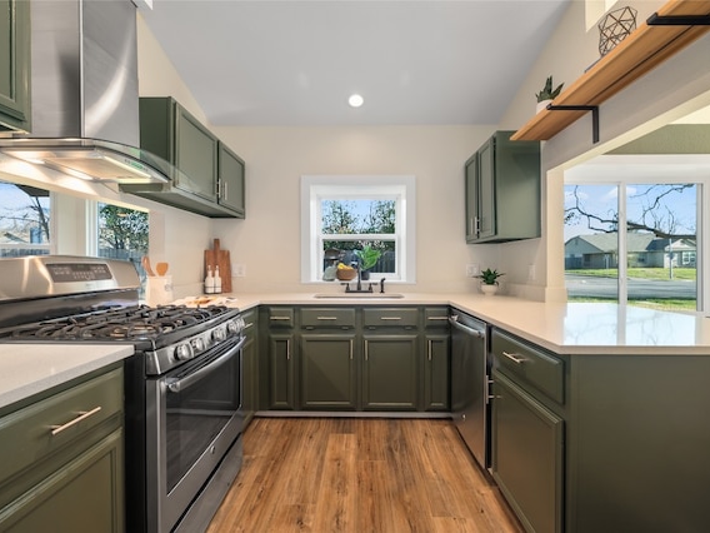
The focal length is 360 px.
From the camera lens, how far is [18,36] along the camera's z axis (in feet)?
3.71

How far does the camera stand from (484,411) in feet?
6.67

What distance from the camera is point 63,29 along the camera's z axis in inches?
56.0

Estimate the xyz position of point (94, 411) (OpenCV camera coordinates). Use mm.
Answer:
(-759, 421, 1062)

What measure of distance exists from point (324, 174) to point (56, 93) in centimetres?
227

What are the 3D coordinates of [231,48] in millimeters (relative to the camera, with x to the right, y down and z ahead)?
(-918, -1628, 2714)

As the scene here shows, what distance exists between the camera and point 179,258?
2.84 m

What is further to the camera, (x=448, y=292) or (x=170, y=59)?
(x=448, y=292)

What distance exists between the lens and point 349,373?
2.86 meters

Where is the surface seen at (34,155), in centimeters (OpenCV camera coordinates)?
(-131, -45, 149)

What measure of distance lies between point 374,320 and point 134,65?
7.13 feet

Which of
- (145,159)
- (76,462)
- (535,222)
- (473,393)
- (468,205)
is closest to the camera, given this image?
(76,462)

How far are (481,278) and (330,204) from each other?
5.37ft

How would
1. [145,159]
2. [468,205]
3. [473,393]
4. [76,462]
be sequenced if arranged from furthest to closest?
1. [468,205]
2. [473,393]
3. [145,159]
4. [76,462]

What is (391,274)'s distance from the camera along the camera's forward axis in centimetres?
365

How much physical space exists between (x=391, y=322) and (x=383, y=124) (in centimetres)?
187

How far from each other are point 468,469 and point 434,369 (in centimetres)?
80

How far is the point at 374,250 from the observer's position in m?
3.56

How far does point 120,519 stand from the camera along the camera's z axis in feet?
3.99

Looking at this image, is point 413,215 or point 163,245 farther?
point 413,215

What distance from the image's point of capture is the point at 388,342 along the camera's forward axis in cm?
285

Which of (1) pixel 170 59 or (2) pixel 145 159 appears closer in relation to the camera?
(2) pixel 145 159

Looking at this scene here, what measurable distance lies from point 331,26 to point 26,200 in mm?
2705
